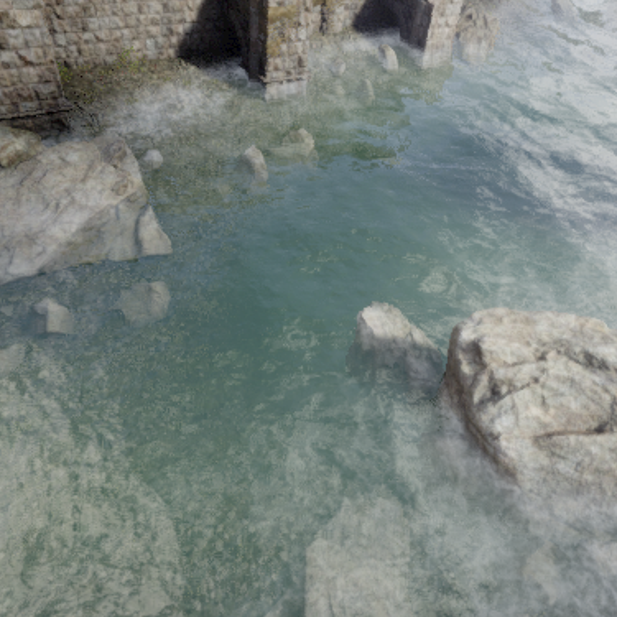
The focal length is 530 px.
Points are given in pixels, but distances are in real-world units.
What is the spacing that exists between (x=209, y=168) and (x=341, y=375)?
9611 mm

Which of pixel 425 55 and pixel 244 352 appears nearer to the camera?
pixel 244 352

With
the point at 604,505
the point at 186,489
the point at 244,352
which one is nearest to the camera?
the point at 604,505

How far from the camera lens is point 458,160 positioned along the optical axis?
22.5m

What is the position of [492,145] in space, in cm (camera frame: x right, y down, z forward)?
(836, -718, 2380)

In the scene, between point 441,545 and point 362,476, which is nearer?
point 441,545

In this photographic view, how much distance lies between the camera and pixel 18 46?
17134 millimetres

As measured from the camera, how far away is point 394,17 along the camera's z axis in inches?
1137

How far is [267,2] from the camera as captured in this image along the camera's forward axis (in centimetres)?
2091

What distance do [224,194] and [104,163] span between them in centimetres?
374

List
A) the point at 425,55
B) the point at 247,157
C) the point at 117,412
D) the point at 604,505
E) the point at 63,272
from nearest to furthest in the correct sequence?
the point at 604,505, the point at 117,412, the point at 63,272, the point at 247,157, the point at 425,55

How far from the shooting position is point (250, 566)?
1040 centimetres

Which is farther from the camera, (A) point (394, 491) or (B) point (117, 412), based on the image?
(B) point (117, 412)

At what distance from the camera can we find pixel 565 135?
24780mm

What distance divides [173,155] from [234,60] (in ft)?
23.6

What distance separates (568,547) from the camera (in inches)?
406

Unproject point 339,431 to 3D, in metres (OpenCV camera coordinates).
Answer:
(0.81, 3.12, 12.86)

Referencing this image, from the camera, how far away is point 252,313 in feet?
51.0

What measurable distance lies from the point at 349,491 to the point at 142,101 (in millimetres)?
16650

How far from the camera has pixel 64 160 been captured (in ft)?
57.1

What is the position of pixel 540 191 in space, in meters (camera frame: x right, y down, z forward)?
(9.72, -4.77, 21.71)

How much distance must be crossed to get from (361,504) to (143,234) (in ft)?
33.1

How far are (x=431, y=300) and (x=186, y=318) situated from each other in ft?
24.5
